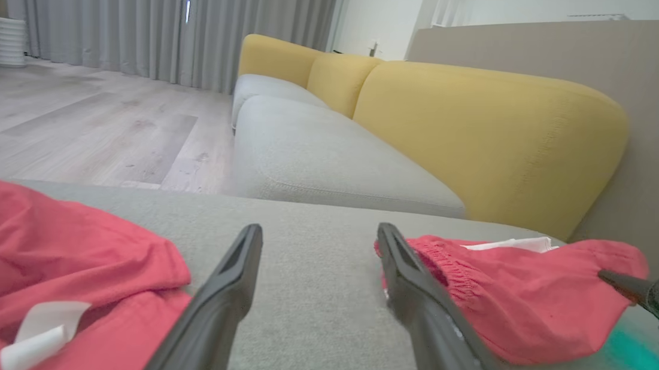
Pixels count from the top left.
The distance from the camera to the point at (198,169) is 52in.
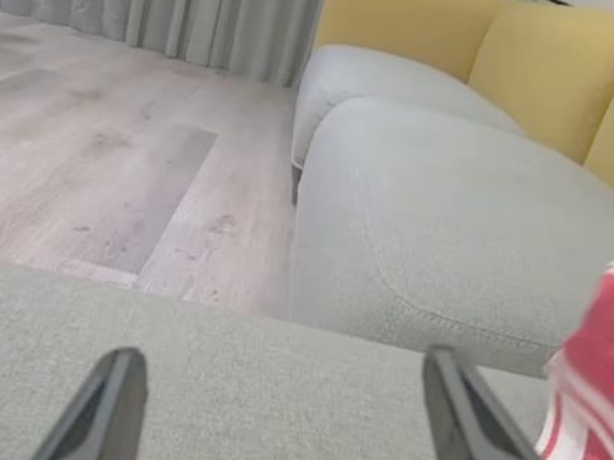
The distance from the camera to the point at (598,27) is 71in.
